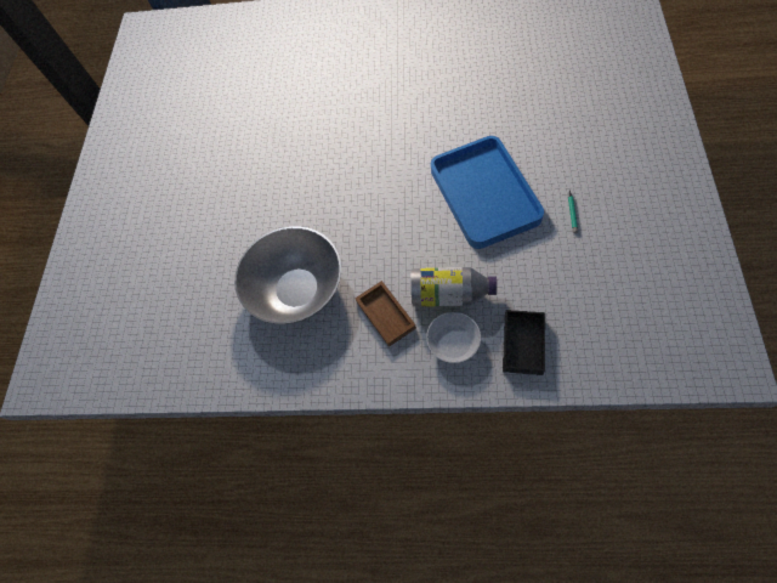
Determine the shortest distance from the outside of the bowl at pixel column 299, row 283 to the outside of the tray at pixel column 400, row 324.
Roughly 3cm.
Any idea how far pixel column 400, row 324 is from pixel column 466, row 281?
Roughly 13cm.
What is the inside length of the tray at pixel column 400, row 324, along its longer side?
Roughly 9cm.
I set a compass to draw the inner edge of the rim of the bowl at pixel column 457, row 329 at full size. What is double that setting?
Roughly 8cm.
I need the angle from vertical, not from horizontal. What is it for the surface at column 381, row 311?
Roughly 90 deg.
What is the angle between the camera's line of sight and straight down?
Roughly 26 deg.
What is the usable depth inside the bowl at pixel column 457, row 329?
Roughly 2cm.
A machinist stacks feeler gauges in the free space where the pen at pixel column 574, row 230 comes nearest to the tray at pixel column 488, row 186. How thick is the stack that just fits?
Roughly 5cm.
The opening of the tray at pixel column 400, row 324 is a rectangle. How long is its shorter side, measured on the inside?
Roughly 4cm.
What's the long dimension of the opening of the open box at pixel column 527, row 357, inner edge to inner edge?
Roughly 9cm.
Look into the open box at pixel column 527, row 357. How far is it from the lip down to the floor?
Roughly 2cm.
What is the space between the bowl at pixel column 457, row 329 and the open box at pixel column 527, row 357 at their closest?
Roughly 4cm.
